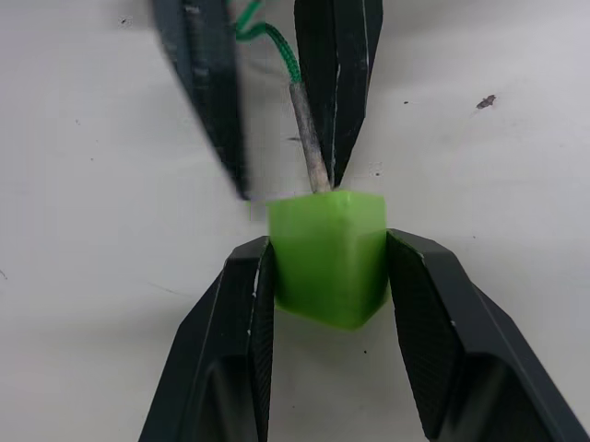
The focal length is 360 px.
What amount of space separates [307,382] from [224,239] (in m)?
0.044

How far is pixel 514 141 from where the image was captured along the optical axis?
0.369ft

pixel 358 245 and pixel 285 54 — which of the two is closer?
pixel 358 245

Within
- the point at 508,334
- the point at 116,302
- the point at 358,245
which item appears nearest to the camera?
the point at 508,334

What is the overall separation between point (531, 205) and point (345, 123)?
65 millimetres

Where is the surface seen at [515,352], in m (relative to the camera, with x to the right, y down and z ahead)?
(0.036, 0.022, 0.059)

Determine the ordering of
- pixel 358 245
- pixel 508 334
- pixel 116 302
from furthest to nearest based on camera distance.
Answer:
1. pixel 116 302
2. pixel 358 245
3. pixel 508 334

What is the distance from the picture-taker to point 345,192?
0.082 m

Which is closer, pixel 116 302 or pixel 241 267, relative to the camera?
pixel 241 267

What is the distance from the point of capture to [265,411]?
6.9cm

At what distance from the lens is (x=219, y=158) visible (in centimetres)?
8.3

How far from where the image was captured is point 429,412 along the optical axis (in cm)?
6.9

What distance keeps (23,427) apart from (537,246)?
0.149 metres

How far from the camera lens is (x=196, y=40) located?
7.6cm

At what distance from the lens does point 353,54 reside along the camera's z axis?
0.082m

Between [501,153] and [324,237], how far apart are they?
70 mm

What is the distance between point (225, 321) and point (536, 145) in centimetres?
10.9

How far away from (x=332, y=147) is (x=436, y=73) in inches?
2.24

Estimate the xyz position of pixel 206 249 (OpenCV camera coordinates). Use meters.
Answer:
(-0.026, 0.009, 0.104)

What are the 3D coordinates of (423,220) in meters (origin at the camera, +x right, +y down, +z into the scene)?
(0.038, 0.001, 0.105)

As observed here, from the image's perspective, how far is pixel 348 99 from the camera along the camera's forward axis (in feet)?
0.276

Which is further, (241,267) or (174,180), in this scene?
(174,180)

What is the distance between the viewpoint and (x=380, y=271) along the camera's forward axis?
0.291ft
